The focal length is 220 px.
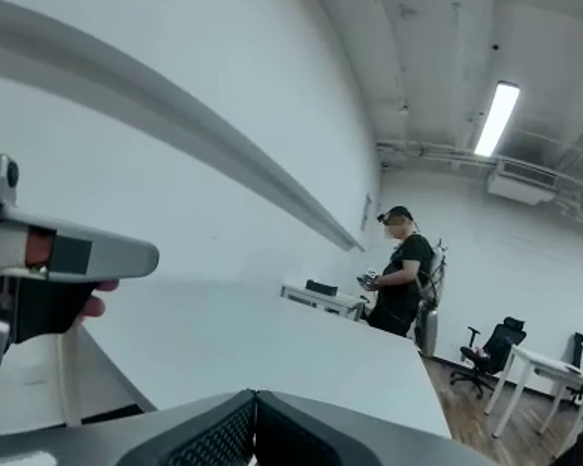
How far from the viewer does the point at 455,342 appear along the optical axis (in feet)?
9.29

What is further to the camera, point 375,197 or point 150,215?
point 375,197

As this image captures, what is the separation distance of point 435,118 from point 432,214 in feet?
4.76

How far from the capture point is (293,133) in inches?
54.76

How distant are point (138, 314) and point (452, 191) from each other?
4305 mm

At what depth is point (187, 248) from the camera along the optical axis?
3.191 feet

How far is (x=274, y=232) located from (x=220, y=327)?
1.12 m

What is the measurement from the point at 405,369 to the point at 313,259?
5.782 ft

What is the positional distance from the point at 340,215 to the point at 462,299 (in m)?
2.45

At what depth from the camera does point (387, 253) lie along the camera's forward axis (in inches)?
144.21

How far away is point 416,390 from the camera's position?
0.40 m

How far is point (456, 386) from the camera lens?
211.3 centimetres

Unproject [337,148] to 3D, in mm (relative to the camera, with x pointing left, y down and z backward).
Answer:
(-405, -750, -2038)

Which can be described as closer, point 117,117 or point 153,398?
point 153,398

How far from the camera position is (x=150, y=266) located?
4.97 inches

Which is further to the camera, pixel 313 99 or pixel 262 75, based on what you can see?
pixel 313 99

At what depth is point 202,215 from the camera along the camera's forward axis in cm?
103.7

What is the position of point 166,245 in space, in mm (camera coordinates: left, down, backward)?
(520, 38, -873)

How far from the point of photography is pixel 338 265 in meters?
3.10

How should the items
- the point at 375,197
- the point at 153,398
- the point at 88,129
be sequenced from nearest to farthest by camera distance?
1. the point at 153,398
2. the point at 88,129
3. the point at 375,197

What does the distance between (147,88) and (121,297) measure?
0.75 metres

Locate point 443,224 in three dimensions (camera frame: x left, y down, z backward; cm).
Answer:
(-238.8, -21.1, -338.6)

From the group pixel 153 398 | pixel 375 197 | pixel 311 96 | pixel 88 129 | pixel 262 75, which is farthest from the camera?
pixel 375 197
